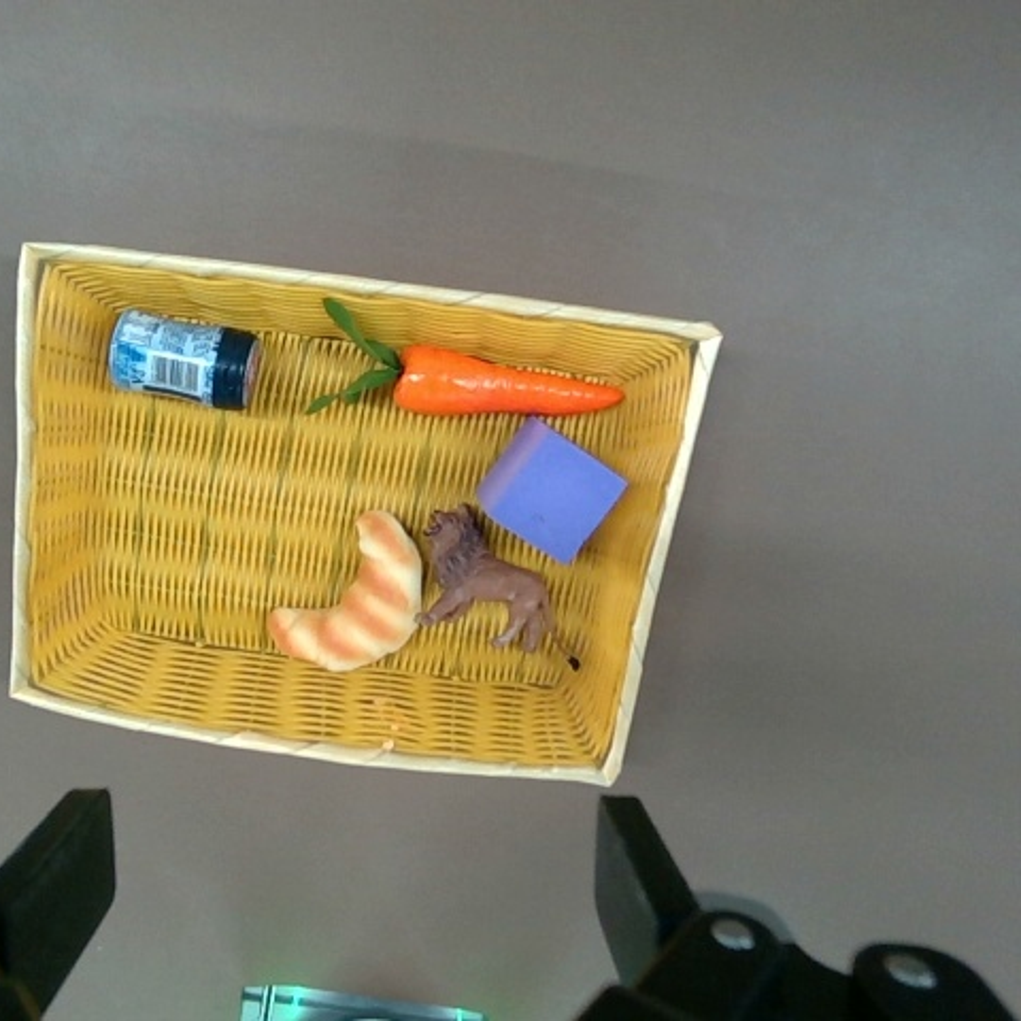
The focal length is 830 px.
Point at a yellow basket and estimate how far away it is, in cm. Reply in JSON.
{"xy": [173, 520], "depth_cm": 54.3}
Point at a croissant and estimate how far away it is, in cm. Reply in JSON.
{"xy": [343, 637], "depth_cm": 52.6}
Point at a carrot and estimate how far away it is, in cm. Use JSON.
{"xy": [439, 381], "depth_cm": 48.8}
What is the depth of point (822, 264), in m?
0.509
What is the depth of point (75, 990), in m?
0.638
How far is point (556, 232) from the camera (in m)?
0.504
